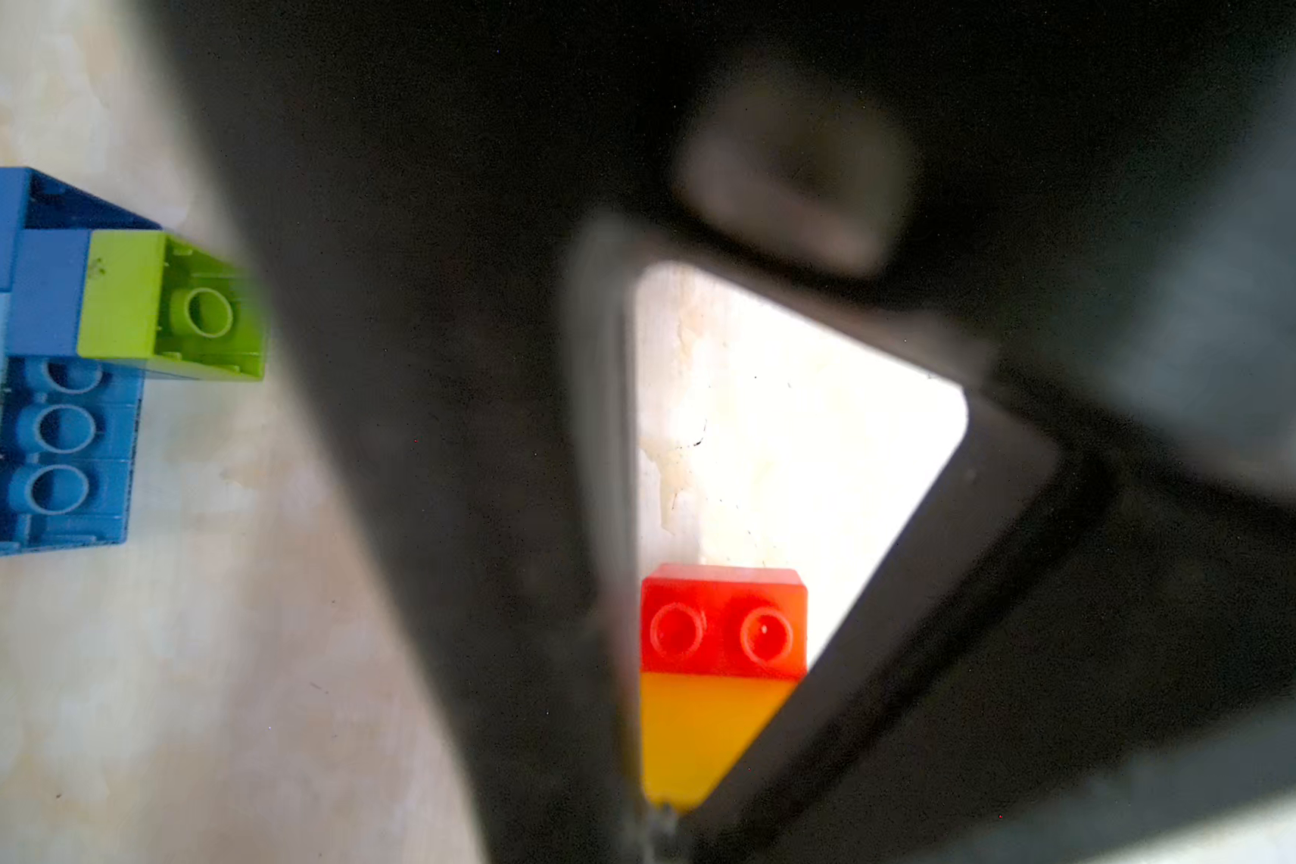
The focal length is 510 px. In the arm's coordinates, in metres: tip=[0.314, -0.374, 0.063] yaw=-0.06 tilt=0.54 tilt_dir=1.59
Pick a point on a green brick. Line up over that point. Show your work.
Green brick: at (171, 316)
Spot straight below the gripper: (733, 633)
Gap right in the picture ≈ -0.149 m
Gap up in the picture ≈ 0.083 m
Picture right, in the arm's axes = (cos(yaw), sin(yaw)) = (cos(-0.06), sin(-0.06)) = (0.998, -0.060)
Picture up, in the arm's axes = (-sin(yaw), cos(yaw)) = (0.060, 0.998)
Move = gap right × picture right + gap up × picture up = -0.149 × (0.998, -0.060) + 0.083 × (0.060, 0.998) = (-0.144, 0.092) m
New position = tip + move = (0.314, -0.374) + (-0.144, 0.092) = (0.170, -0.282) m
Distance to move = √((-0.144)² + 0.092²) = 0.171 m
Lined up already (within 0.02 m)? 0.171 ≥ 0.02, so no
